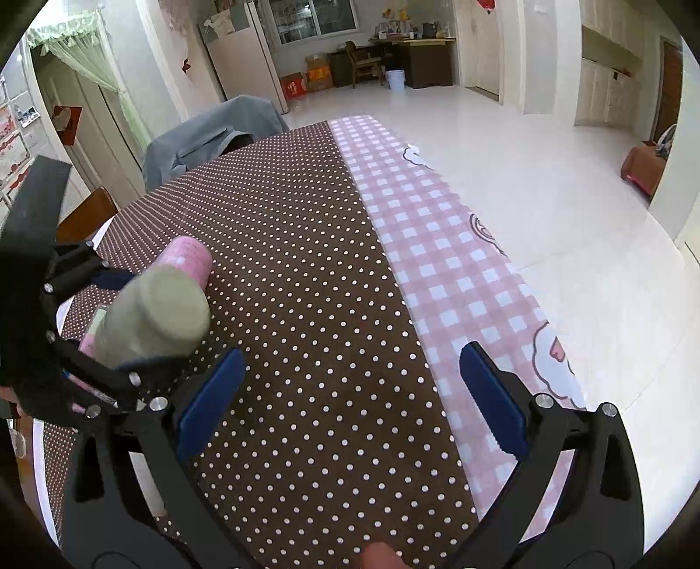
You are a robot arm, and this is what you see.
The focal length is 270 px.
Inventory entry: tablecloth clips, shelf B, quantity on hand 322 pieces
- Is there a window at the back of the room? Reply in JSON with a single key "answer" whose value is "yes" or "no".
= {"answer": "yes"}
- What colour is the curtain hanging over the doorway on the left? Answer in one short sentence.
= The curtain is light green.
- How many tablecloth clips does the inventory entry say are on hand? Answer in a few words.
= 322 pieces
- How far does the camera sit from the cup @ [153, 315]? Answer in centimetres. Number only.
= 13.6
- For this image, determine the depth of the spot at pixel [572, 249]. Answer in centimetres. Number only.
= 104.2
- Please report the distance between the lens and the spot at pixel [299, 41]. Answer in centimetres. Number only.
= 329.6
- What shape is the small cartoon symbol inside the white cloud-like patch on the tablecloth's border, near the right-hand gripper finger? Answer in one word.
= Heart
